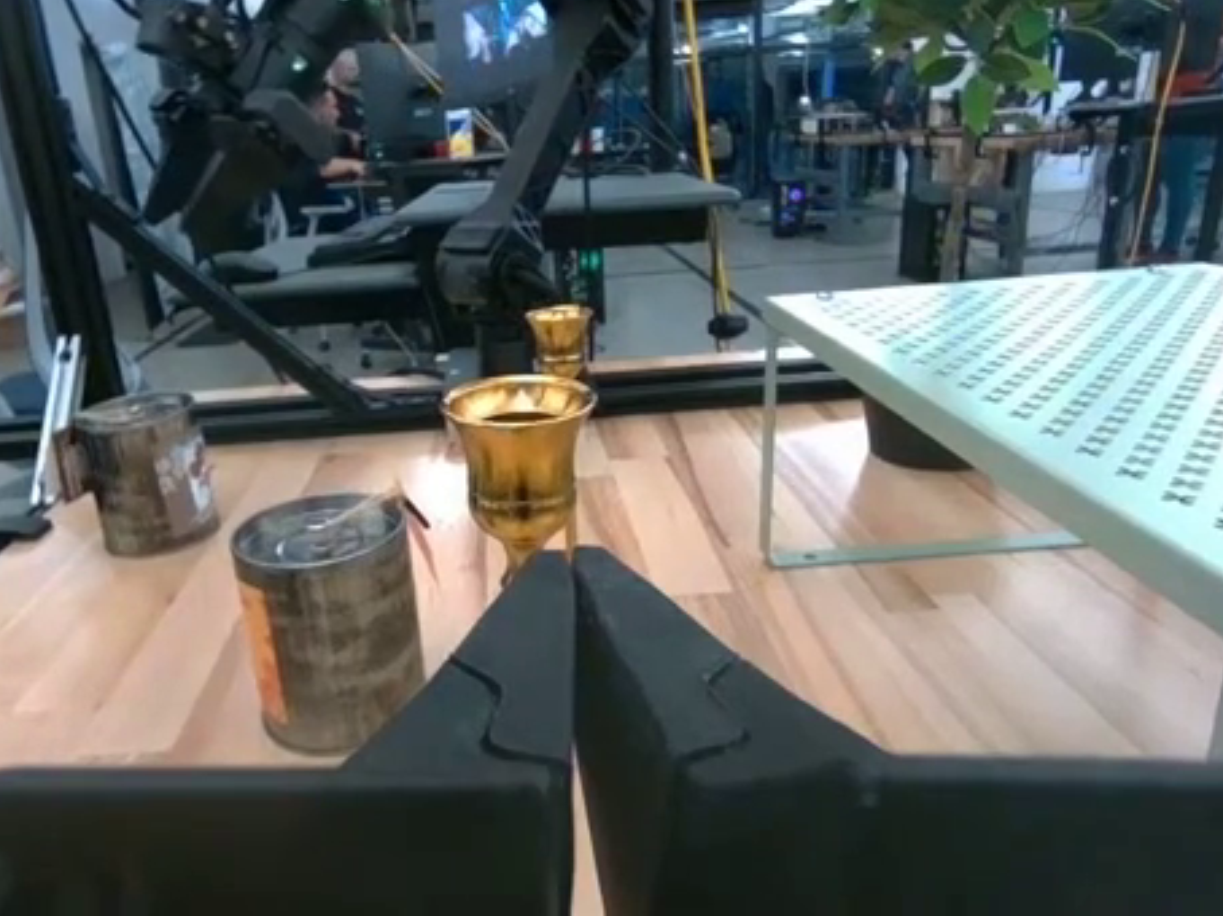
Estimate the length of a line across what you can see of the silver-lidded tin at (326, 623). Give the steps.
True size ≈ 6.8 cm
Edges: (249, 635), (415, 611)
Size in pixels = √((415 − 249)² + (635 − 611)²) = 168 px
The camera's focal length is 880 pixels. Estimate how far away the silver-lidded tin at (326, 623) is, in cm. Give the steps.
Depth = focal length × true size ÷ size in pixels = 880 × 6.8 ÷ 168 = 35.6 cm
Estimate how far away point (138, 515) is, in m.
0.56
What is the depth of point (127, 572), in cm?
54.9
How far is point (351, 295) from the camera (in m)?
1.17
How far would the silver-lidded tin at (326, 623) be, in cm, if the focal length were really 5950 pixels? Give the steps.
Depth = focal length × true size ÷ size in pixels = 5950 × 6.8 ÷ 168 = 240.8 cm
